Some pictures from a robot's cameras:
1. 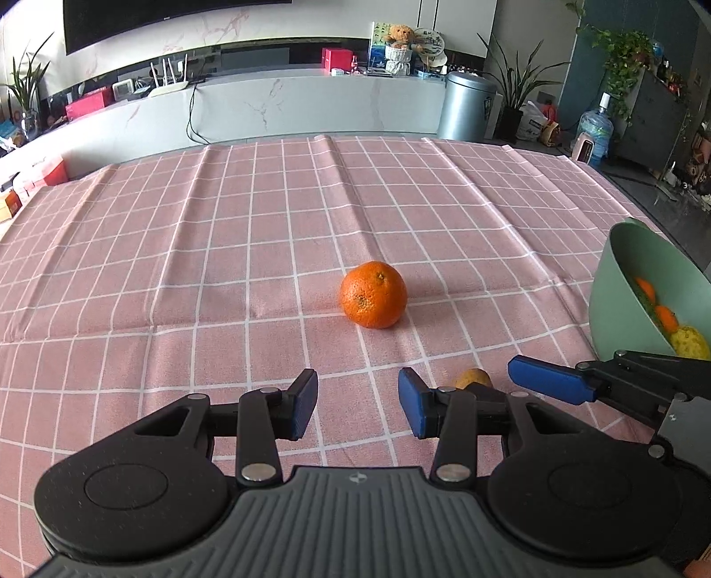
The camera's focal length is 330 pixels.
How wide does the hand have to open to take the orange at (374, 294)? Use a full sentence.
A gripper closing on the orange at (374, 294) needs an opening of about 0.046 metres.
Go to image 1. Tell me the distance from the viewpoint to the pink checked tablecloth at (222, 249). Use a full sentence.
From the look of it, the pink checked tablecloth at (222, 249) is 0.279 metres from the camera.
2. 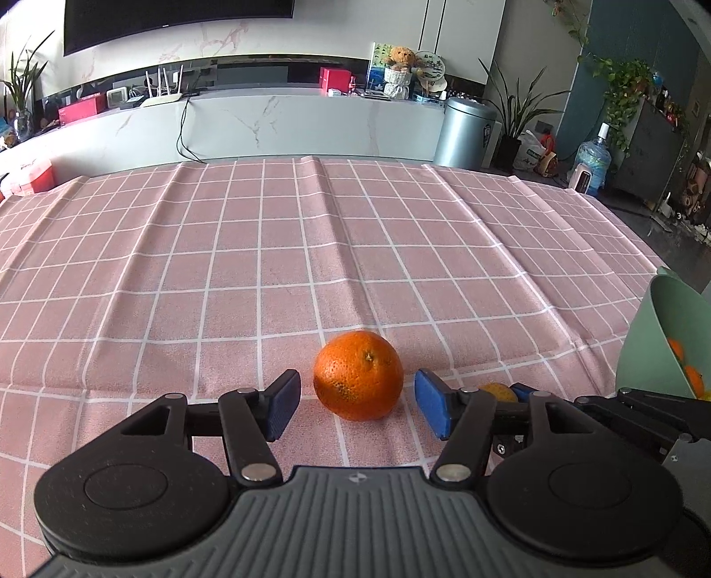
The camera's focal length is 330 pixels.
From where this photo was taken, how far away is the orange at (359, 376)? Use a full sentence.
The range from the camera to the orange at (359, 376) is 0.150 metres.
